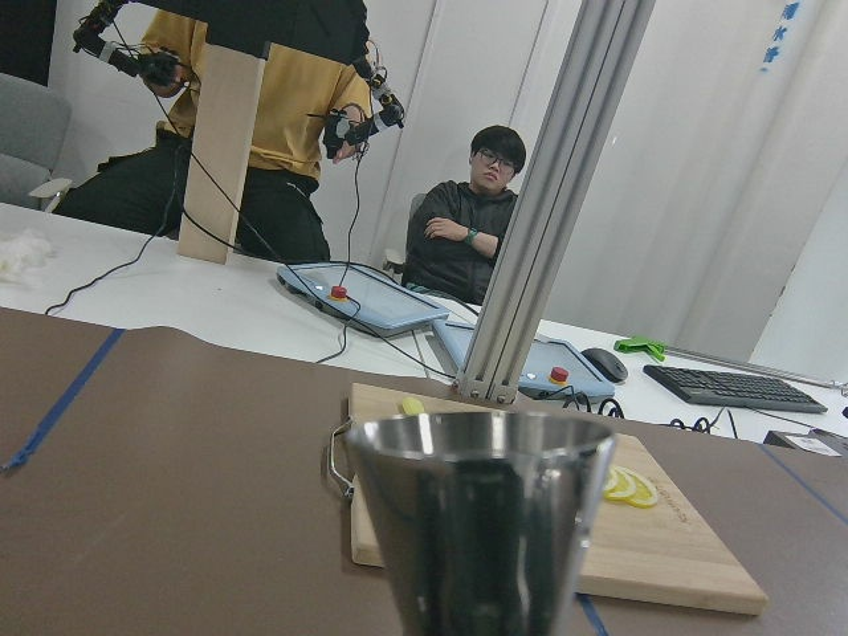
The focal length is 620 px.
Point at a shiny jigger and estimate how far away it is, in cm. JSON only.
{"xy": [469, 535], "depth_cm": 18.6}
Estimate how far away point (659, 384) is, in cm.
126.5
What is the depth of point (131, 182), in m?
1.35
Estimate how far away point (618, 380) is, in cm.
119.4
